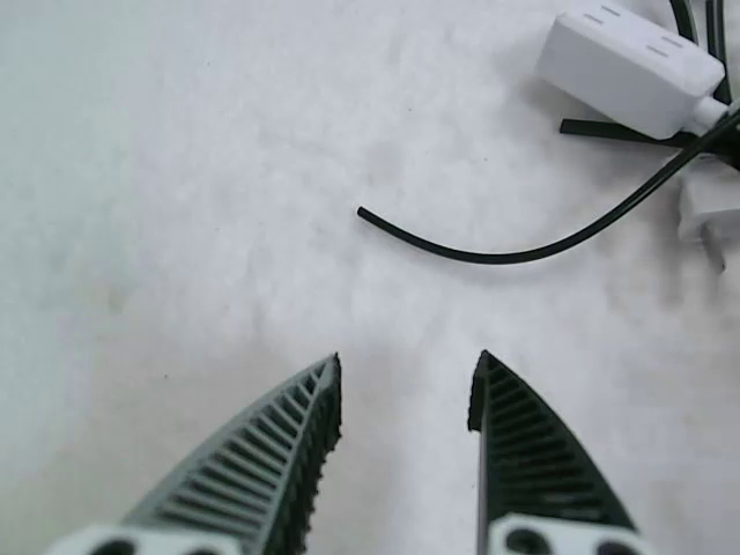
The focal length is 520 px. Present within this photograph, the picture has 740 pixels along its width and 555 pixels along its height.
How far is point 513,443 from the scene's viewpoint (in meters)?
0.097

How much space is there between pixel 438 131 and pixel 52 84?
0.563ft

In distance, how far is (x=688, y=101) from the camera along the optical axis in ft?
0.497

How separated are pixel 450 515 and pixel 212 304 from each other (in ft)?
0.333

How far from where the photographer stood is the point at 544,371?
0.156 metres

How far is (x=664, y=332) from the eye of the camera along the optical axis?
154mm

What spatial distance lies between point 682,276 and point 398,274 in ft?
0.283

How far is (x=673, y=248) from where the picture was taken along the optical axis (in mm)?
162

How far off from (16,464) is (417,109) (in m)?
0.184

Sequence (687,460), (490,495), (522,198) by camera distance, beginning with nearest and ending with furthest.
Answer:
(490,495) → (687,460) → (522,198)

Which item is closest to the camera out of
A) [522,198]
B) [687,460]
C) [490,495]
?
[490,495]

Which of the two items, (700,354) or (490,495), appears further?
(700,354)

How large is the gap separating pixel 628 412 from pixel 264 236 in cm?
12.8

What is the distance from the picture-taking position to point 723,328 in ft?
0.497

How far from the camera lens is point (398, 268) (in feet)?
0.571

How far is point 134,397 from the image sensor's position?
0.173 metres

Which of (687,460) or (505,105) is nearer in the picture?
(687,460)

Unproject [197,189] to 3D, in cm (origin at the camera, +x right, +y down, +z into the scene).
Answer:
(-6.6, -3.4, 19.8)

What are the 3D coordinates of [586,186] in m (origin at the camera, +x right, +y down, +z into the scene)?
(0.071, -0.030, 0.173)

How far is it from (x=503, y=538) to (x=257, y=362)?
11.1 cm

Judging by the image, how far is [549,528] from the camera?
0.076 m

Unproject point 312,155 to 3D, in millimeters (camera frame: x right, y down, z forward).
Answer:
(-22, -46, 195)

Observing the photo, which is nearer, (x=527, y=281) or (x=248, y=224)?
(x=527, y=281)
